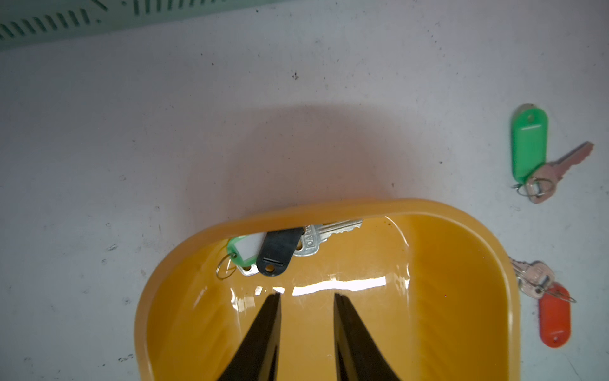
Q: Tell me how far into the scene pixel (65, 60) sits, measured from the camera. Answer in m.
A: 0.13 metres.
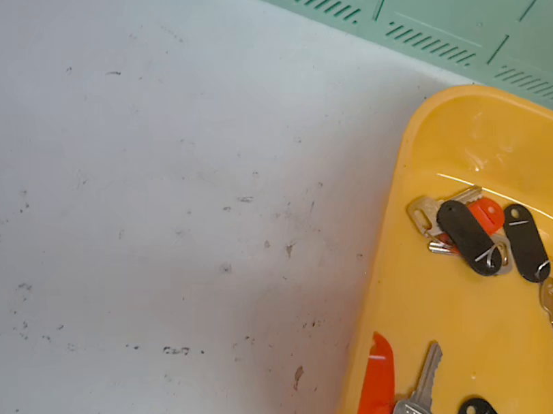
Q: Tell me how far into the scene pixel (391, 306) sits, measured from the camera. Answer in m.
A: 0.24 metres.
